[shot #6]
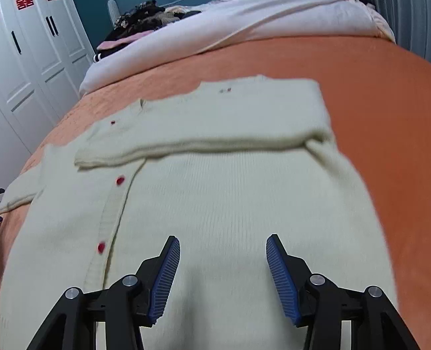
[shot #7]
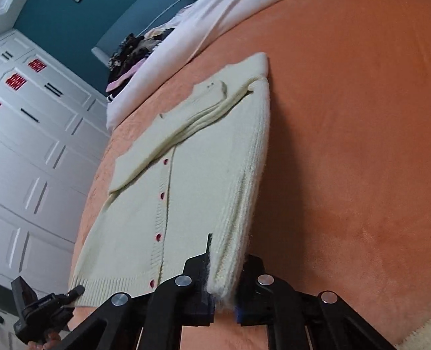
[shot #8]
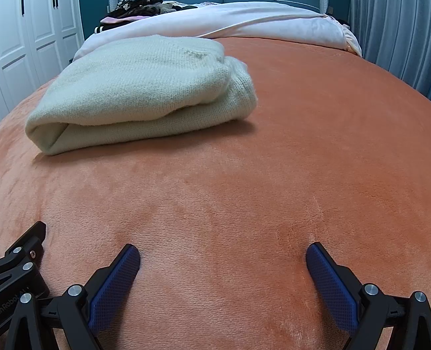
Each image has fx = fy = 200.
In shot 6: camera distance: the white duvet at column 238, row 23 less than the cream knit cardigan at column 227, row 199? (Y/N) N
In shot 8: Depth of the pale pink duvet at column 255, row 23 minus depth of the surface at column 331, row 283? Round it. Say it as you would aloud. seventy-five centimetres
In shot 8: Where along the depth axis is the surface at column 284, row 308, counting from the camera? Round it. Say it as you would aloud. eight centimetres
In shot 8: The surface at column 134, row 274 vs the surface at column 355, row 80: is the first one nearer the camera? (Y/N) Y
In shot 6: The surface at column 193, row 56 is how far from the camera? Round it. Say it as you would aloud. seventy-one centimetres
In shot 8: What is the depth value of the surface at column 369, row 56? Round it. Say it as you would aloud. one hundred twenty-five centimetres
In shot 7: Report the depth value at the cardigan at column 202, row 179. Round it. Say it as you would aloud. thirty-one centimetres
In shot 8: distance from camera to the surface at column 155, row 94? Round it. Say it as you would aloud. fifteen centimetres
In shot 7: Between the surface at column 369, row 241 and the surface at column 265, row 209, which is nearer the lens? the surface at column 369, row 241
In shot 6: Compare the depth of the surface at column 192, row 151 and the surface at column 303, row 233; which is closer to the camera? the surface at column 303, row 233
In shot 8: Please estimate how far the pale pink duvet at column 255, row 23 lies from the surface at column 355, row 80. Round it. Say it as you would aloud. seventy centimetres
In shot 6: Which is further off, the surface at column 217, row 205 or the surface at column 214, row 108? the surface at column 214, row 108
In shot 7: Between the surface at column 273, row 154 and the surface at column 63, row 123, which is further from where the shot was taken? the surface at column 63, row 123
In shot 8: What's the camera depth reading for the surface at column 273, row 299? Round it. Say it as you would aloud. eight centimetres
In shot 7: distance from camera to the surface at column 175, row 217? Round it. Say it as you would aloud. thirty centimetres
